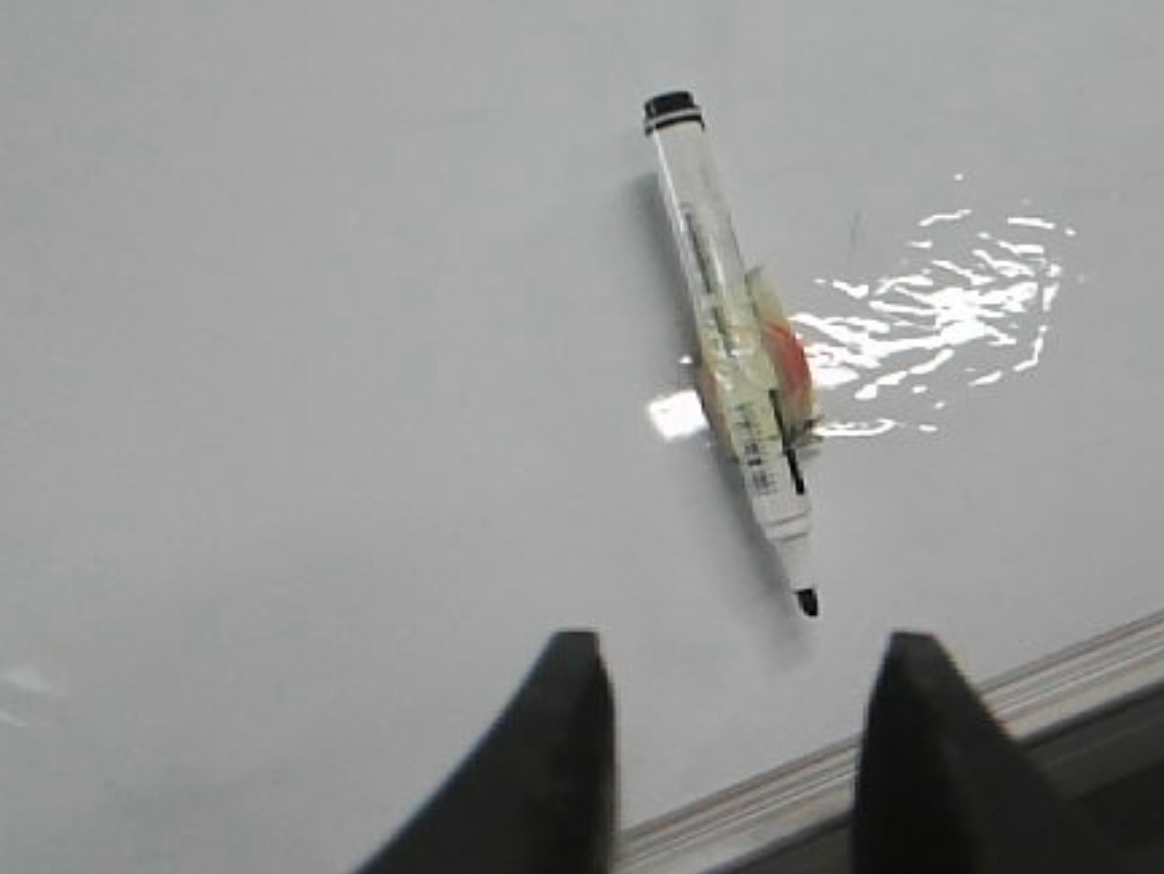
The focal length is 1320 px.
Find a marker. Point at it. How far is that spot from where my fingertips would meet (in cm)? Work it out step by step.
Where the fingertips would meet: at (736, 726), depth ≈ 11.6 cm
Marker: at (754, 377), depth ≈ 33.1 cm
Ahead = object depth − fingertip depth = 33.1 − 11.6 = 21.5 cm
Right of the fingertips ≈ 0.4 cm
Down from the fingertips ≈ -2.6 cm
Straight-line distance = √(ahead² + right² + down²) = √(21.5² + 0.4² + (-2.6)²) = 21.7 cm
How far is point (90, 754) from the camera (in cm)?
32.8
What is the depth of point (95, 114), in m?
0.34
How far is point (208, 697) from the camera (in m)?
0.33
